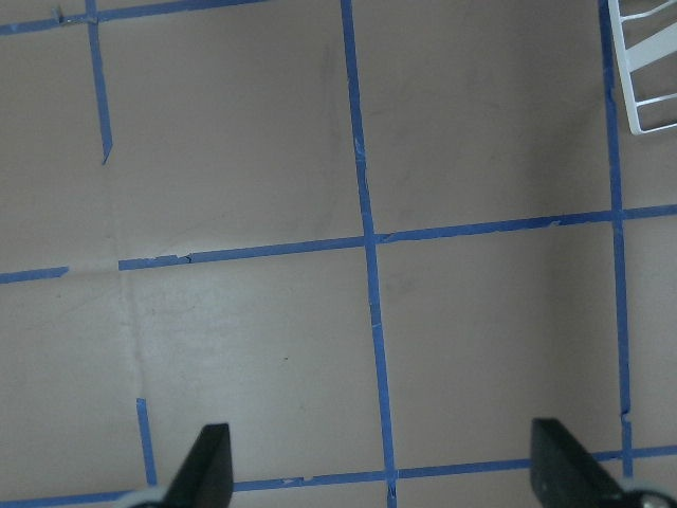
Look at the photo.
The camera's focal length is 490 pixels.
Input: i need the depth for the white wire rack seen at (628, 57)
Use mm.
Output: 444mm
